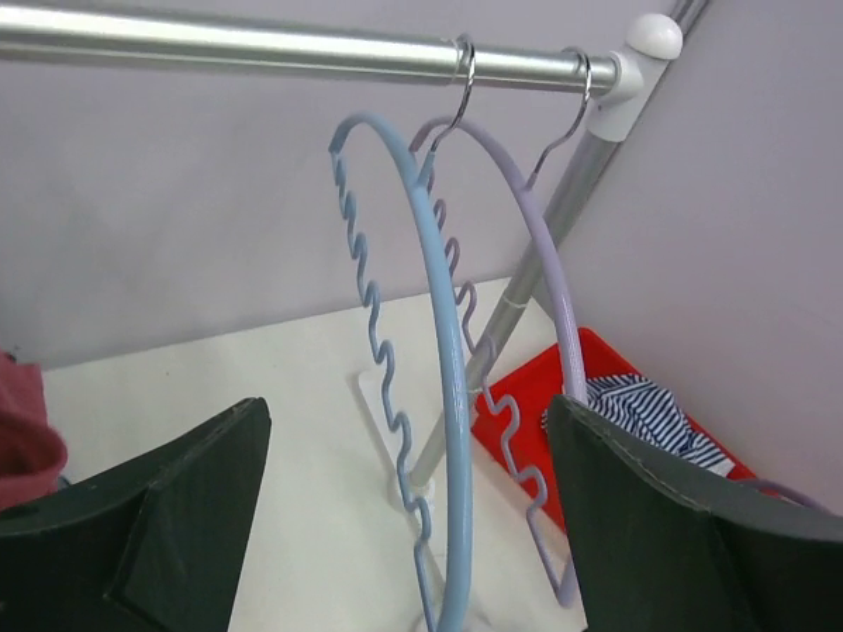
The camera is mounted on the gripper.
> Please report the distance between the fingertips and the maroon garment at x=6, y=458. [centimeters] Digits only.
27.7
> Sideways move to line up with the metal hook at x=581, y=55, please. [centimeters] Digits only. Positive means left.
-8.7
> How far forward until the jaws are level with the metal hook at x=581, y=55? [centimeters] Digits only.
20.3
